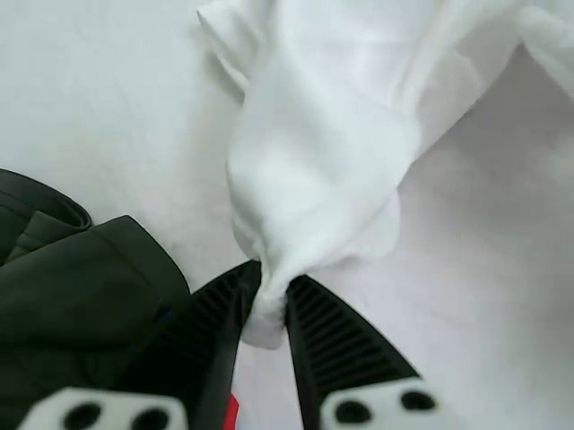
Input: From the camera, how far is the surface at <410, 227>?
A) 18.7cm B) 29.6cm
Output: A
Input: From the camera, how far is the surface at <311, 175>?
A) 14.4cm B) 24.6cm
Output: A
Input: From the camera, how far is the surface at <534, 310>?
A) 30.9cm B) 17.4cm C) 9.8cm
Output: B
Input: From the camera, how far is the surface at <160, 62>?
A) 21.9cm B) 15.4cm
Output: A
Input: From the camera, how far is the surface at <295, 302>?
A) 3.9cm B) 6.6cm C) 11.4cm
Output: C
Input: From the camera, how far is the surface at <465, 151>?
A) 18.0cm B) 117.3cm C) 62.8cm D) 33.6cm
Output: A
